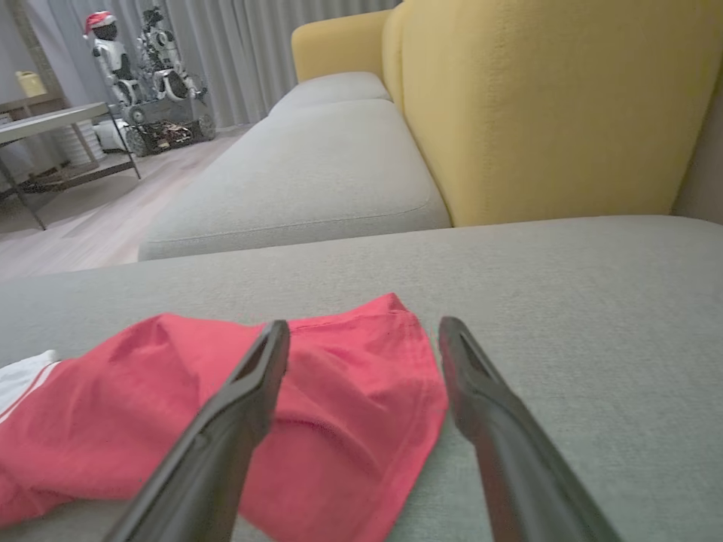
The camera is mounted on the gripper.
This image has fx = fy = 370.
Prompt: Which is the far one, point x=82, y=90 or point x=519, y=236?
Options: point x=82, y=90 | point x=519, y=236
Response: point x=82, y=90

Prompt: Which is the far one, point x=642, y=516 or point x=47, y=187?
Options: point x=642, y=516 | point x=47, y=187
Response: point x=47, y=187

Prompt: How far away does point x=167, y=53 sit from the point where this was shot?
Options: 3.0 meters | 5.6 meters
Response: 3.0 meters

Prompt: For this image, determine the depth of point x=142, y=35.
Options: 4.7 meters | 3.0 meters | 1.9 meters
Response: 3.0 meters

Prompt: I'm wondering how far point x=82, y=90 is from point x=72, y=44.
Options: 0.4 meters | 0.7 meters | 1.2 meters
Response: 0.4 meters

